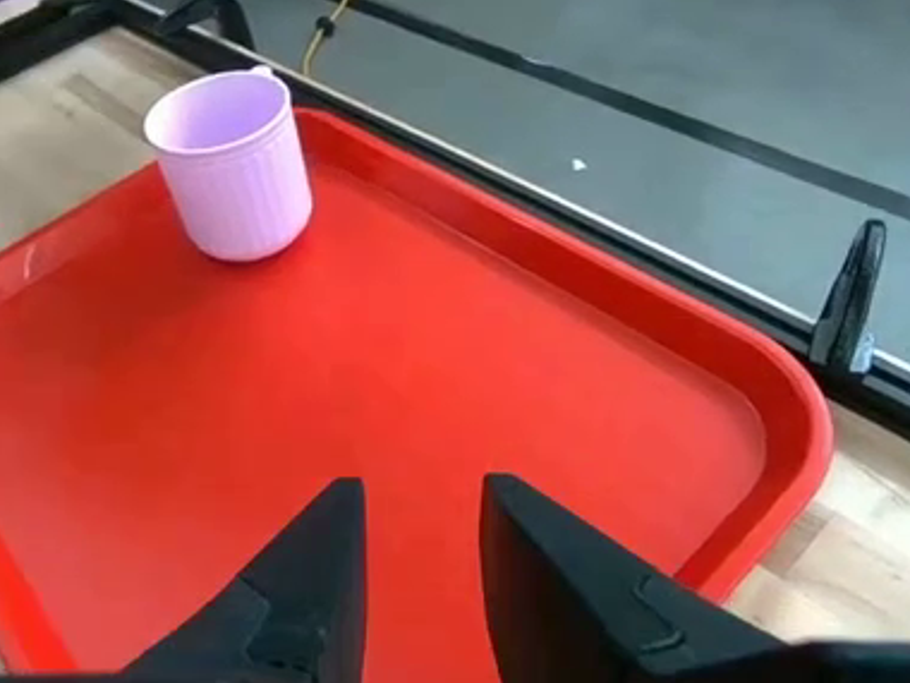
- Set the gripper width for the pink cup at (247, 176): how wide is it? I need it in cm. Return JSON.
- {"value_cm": 8.1}
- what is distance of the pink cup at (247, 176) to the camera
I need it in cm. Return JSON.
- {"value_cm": 43.3}
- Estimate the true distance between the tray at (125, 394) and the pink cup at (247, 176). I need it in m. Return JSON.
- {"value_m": 0.141}
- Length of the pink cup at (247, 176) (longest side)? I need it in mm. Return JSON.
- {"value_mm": 114}
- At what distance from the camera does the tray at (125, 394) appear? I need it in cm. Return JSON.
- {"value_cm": 43.8}
